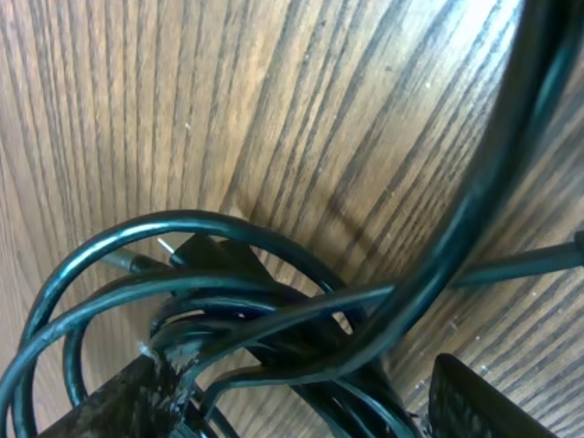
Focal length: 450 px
Input: the spot at (318, 285) vs the spot at (188, 173), which is further away
Output: The spot at (188, 173), I'd say.
Input: Please tell me the depth of the spot at (552, 371) as seen from the camera. Measure in inches. Round it.
Output: The spot at (552, 371) sits about 4 in away.
Input: Is it the case that the spot at (356, 356) is closer to the camera than the spot at (237, 239)? Reply YES or NO.
Output: YES
Input: How far back from the lens is the spot at (378, 182)? Measure in inches. Round it.
Output: I'd say 4 in.
